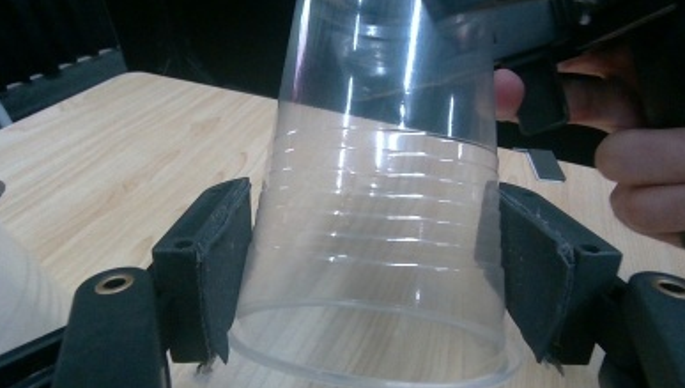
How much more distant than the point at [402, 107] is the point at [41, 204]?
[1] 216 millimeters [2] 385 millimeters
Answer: 1
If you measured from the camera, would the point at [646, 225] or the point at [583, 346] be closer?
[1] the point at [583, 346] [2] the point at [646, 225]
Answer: 1
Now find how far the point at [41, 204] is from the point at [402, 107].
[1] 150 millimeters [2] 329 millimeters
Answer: 2
